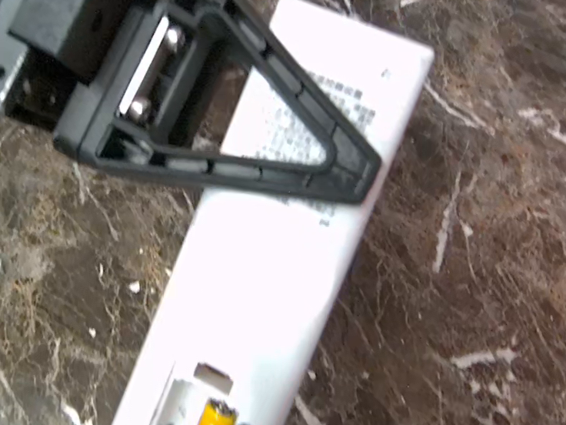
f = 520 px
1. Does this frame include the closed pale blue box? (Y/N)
N
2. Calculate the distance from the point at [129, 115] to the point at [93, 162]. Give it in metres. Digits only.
0.016
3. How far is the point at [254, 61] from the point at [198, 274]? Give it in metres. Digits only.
0.062
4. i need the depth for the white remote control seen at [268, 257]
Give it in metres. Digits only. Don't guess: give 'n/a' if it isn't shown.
0.158
